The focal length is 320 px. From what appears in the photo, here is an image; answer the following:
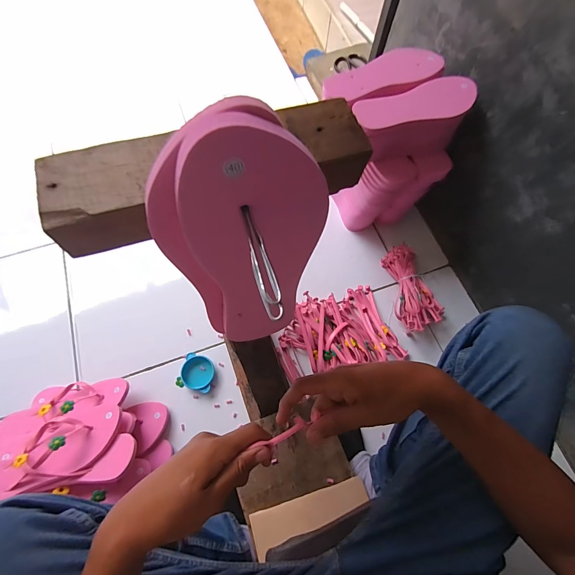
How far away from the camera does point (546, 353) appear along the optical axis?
36.6 cm

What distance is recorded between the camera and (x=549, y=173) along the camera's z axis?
1.777 feet

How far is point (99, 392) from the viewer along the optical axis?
24.57 inches

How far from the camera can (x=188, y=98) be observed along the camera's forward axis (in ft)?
3.32

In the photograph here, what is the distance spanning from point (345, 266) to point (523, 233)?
14.60 inches

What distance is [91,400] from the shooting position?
60.9 centimetres

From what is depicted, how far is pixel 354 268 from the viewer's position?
0.81 m

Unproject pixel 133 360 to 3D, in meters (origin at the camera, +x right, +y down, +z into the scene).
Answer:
(-0.378, 0.180, 0.780)

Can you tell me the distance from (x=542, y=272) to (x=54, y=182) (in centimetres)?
74.5

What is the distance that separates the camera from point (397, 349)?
71.0 cm

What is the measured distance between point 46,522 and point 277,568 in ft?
0.84

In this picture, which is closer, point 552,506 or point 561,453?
point 552,506

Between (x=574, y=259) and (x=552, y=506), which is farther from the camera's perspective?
(x=574, y=259)

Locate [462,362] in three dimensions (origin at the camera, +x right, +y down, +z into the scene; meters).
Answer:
(0.228, 0.097, 0.414)

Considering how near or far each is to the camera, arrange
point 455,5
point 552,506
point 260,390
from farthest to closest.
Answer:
point 455,5 > point 260,390 > point 552,506

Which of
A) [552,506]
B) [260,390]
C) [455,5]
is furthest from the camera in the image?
[455,5]

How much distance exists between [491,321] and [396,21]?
766 millimetres

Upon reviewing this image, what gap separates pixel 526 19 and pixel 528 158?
0.691 ft

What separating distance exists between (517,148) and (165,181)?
0.66m

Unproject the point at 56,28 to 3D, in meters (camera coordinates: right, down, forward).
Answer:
(-1.328, -1.484, 1.822)

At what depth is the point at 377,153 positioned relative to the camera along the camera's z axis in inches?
25.22

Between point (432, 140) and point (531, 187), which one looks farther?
point (432, 140)

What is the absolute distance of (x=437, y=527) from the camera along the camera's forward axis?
398mm
